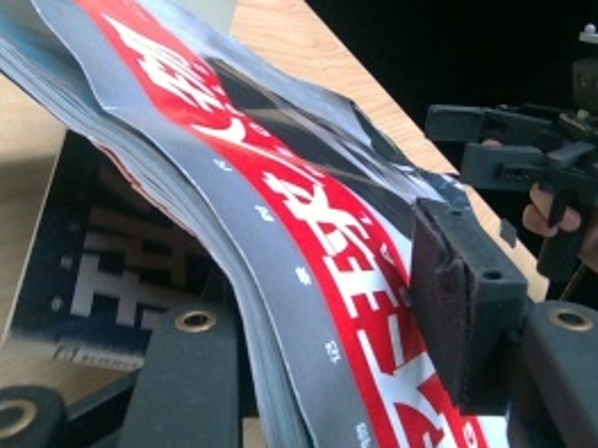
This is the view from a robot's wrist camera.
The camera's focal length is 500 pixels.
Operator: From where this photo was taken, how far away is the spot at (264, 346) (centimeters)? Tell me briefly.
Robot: The distance from the camera to the spot at (264, 346) is 7.5 centimeters.
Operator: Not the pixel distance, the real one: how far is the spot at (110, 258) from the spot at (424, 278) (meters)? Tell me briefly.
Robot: The real-world distance between the spot at (110, 258) and the spot at (424, 278) is approximately 0.093 meters.
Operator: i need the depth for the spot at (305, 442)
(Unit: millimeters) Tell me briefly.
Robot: The spot at (305, 442) lies at roughly 70 millimeters from the camera.
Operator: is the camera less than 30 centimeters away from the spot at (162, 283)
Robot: Yep.
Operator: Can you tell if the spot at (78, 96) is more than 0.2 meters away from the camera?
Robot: Nope.
